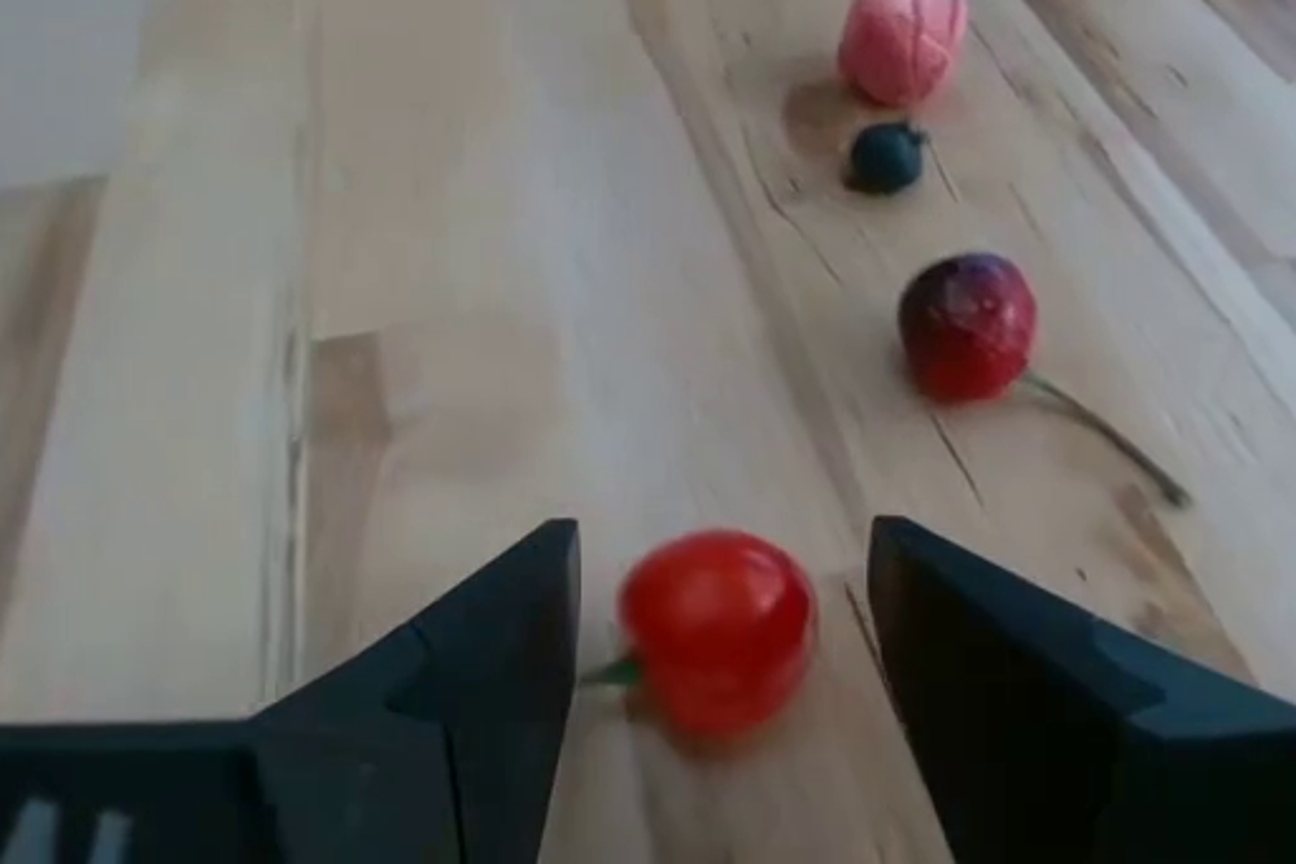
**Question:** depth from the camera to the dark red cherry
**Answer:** approx. 13.1 centimetres

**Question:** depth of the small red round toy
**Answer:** approx. 10.3 centimetres

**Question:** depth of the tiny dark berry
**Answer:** approx. 16.4 centimetres

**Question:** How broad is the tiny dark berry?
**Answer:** approx. 1.4 centimetres

